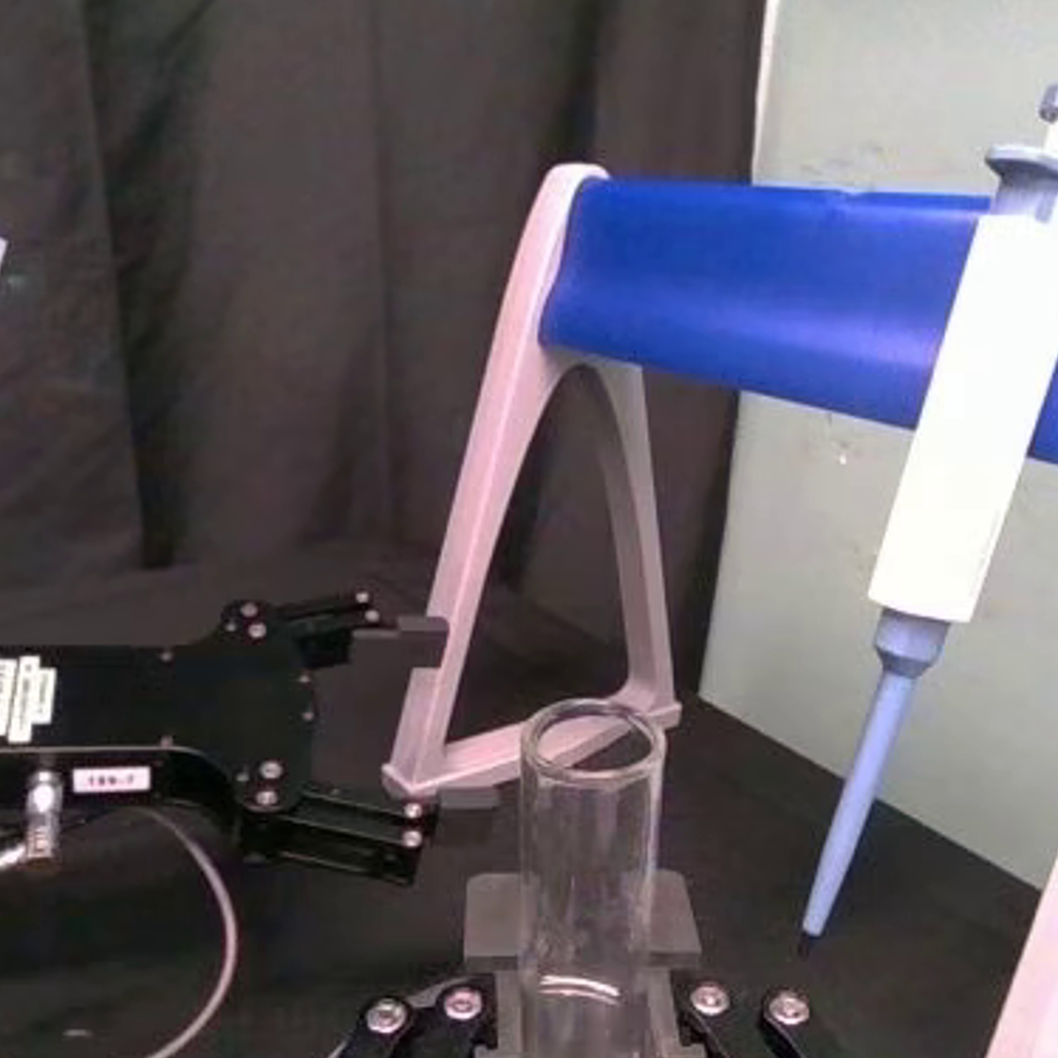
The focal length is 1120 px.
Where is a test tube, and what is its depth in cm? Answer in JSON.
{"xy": [589, 807], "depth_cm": 13.1}
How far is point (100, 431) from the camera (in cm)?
74.1
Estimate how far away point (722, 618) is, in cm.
105.0
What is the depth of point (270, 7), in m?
0.710
